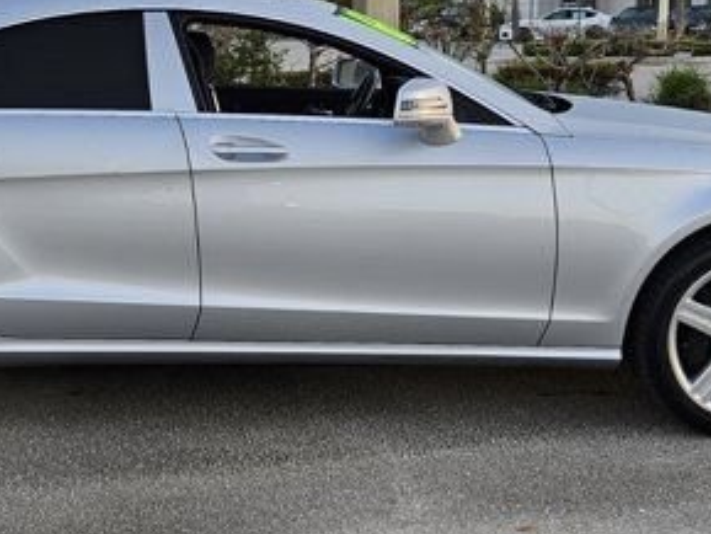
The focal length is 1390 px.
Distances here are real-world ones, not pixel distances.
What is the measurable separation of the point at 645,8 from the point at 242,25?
6235 cm

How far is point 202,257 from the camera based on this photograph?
15.0 ft

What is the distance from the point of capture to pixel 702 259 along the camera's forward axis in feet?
15.5

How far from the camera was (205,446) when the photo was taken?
4.72 meters

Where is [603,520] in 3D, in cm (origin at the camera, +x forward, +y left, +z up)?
(419, -72, -74)

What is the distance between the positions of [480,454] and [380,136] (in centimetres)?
111

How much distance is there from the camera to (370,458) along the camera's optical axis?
4640 mm

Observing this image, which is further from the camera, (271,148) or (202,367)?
(202,367)

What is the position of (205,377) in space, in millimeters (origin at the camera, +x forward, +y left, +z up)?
(5518, 599, -441)

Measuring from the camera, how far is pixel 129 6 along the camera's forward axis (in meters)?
4.66

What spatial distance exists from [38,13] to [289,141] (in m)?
0.96

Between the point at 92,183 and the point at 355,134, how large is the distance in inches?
35.0

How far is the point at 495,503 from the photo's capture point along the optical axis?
4.30 m

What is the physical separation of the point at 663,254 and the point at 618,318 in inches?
10.2

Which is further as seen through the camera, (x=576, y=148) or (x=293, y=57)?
(x=293, y=57)

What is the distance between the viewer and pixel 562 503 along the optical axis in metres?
4.31

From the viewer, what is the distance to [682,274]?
15.5 feet

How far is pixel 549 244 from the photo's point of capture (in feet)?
15.3

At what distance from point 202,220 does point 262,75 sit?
618cm

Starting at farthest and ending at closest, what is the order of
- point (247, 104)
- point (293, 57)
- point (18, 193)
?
point (293, 57) → point (247, 104) → point (18, 193)

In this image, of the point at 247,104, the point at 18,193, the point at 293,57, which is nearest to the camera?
the point at 18,193

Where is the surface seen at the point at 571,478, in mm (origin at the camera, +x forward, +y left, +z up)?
(4519, -682, -670)

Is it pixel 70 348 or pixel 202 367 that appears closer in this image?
pixel 70 348
